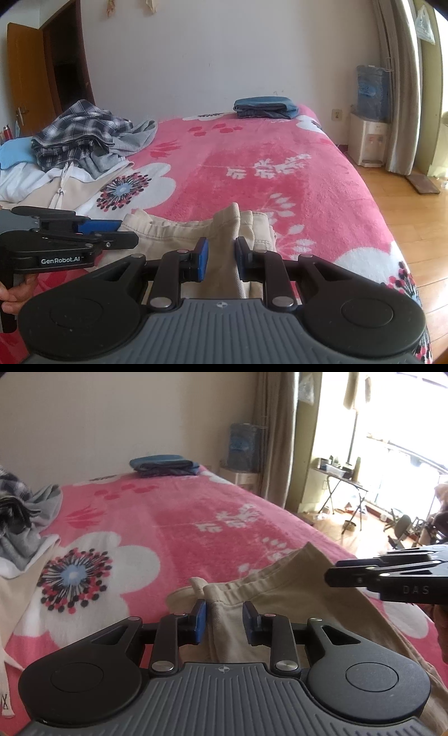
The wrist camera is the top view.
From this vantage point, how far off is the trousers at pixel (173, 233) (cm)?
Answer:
Roughly 20.3 cm.
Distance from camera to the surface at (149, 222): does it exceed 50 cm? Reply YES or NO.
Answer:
NO
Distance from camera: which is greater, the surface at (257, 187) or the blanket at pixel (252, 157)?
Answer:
Farther: the blanket at pixel (252, 157)
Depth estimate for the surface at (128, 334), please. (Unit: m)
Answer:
It's roughly 0.041 m from the lens.
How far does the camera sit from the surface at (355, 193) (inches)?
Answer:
11.2 in from the camera.
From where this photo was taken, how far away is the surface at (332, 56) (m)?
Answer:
About 1.144 m from the camera.
